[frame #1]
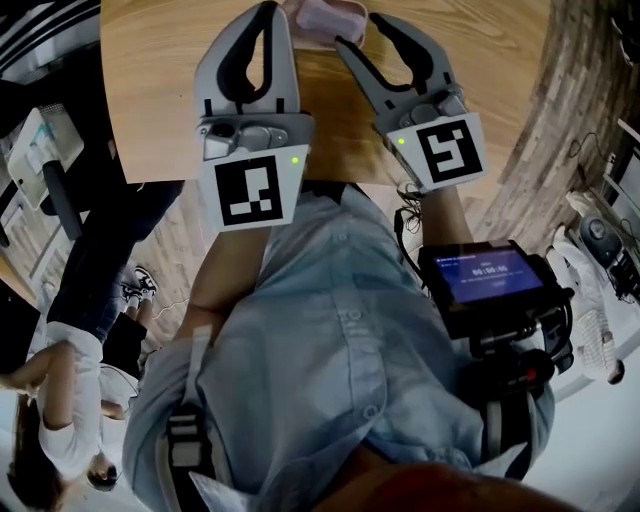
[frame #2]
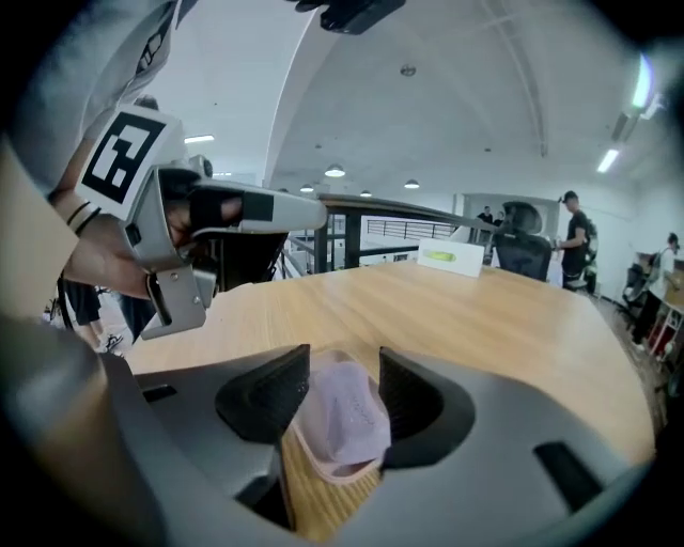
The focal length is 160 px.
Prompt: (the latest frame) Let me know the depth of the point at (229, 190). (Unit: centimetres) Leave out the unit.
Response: 7.8

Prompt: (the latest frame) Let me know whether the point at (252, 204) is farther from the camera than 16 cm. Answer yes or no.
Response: No

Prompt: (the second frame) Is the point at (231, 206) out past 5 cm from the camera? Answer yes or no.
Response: Yes

